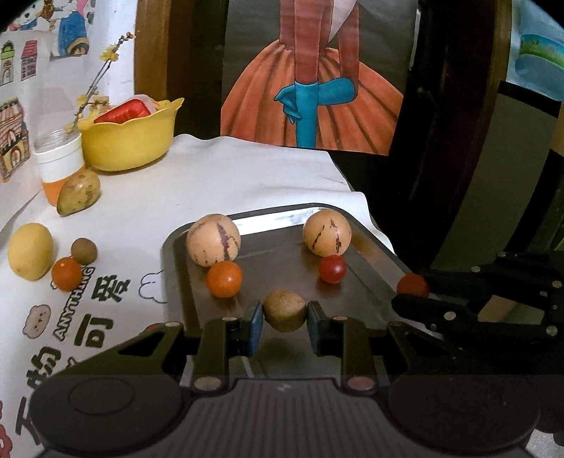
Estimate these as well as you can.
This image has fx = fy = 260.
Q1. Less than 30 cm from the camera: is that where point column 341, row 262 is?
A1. Yes.

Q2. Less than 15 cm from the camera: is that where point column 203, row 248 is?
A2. No.

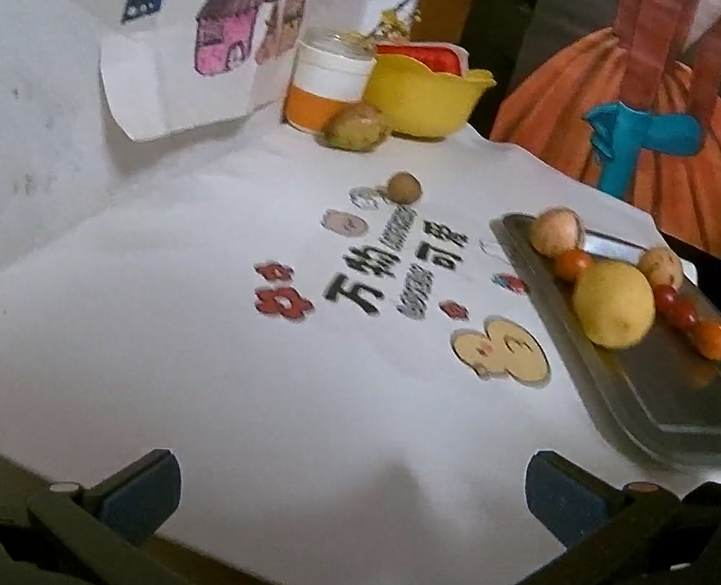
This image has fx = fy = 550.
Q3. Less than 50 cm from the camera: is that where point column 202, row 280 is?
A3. Yes.

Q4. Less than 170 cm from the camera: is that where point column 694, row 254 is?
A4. Yes.

